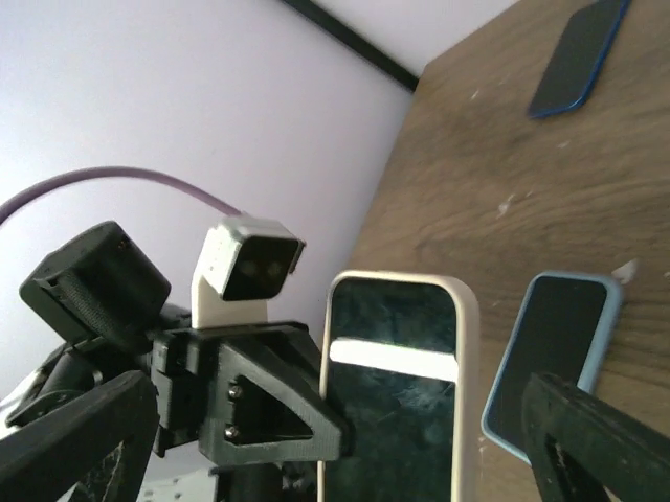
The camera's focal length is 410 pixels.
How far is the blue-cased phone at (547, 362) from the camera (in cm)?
32.8
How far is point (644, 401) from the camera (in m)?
0.27
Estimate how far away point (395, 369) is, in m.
0.16
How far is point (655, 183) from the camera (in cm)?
32.0
